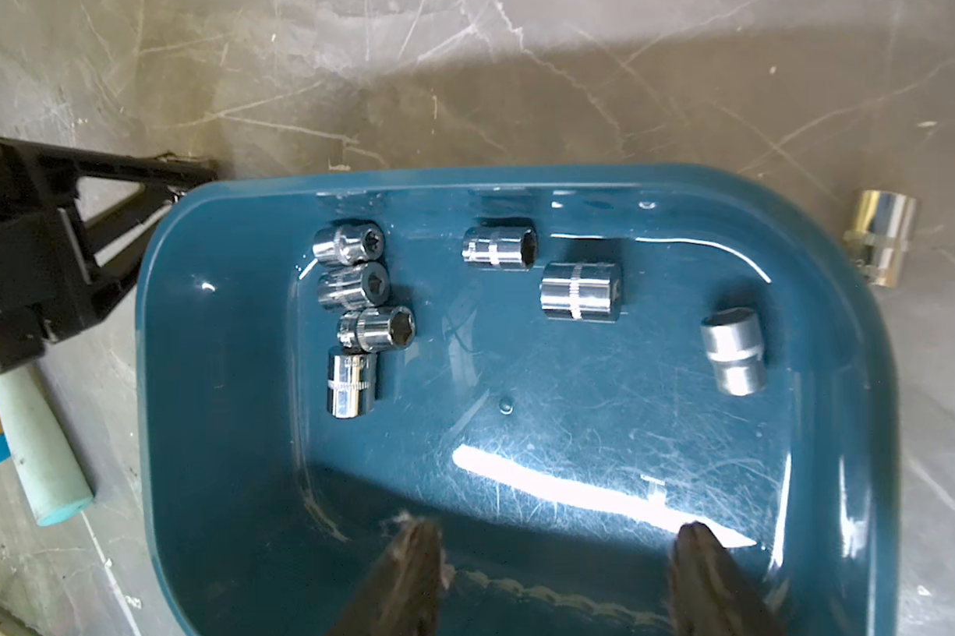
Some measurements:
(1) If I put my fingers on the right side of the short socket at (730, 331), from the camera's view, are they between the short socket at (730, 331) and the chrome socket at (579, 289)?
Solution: No.
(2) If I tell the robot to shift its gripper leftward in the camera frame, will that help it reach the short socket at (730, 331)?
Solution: No.
